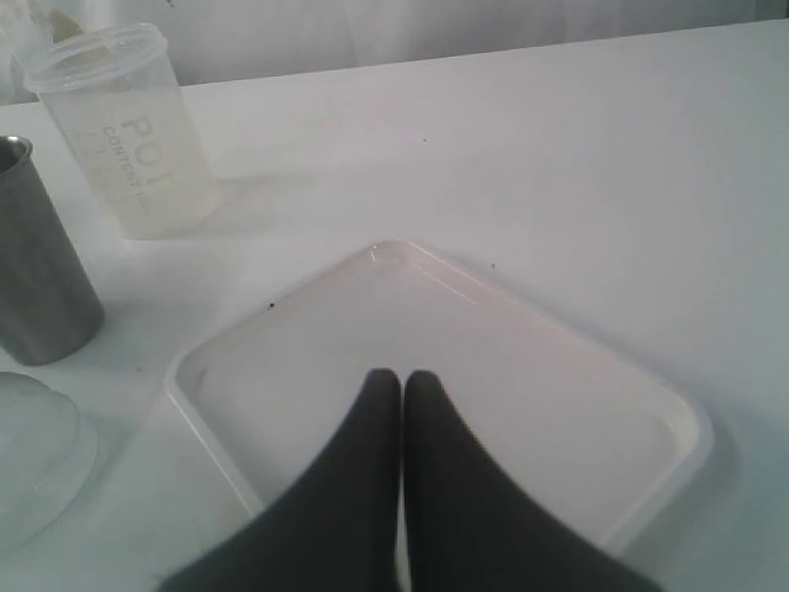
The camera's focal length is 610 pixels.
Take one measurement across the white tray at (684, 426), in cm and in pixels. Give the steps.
True span ≈ 27.3 cm
Opposite edges: (190, 352), (708, 425)
Apparent span = √((708 − 190)² + (425 − 352)²) = 523 px
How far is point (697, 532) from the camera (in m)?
0.245
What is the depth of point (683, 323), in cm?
33.3
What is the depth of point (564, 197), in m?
0.450
